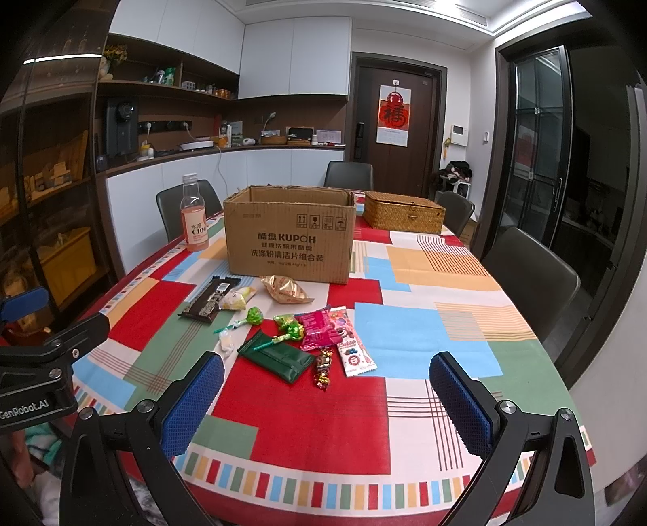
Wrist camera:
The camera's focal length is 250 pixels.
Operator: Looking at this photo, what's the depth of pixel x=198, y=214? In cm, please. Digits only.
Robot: 53.9
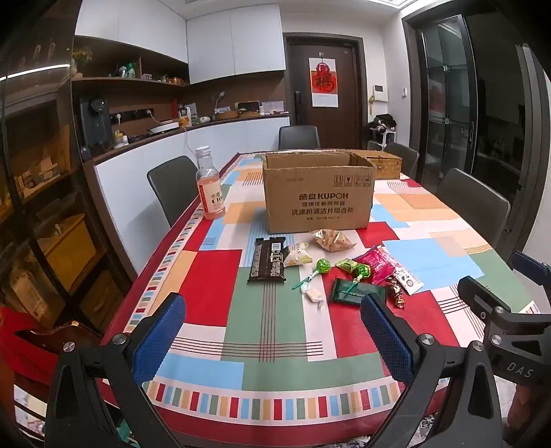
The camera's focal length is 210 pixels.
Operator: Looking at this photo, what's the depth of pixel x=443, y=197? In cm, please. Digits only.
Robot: 65.3
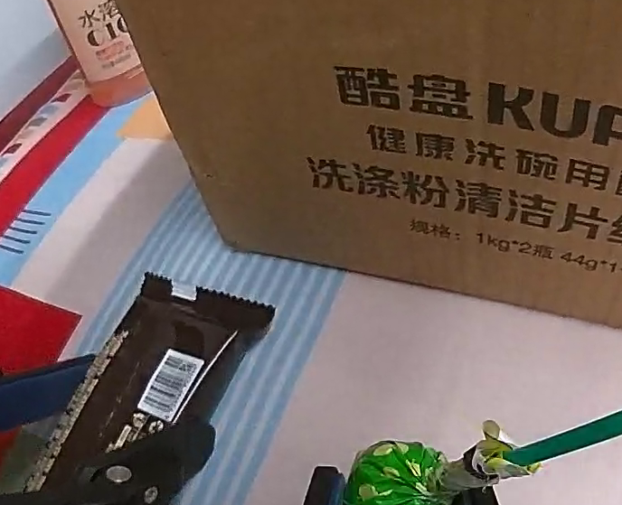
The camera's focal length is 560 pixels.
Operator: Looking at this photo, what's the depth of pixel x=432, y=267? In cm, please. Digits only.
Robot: 18.7
